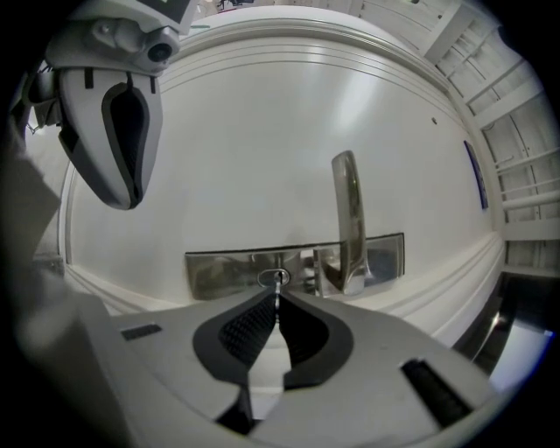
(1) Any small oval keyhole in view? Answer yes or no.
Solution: Yes.
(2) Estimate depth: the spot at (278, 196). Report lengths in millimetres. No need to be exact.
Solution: Roughly 164 mm.
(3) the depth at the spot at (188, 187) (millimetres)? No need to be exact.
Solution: Roughly 167 mm.
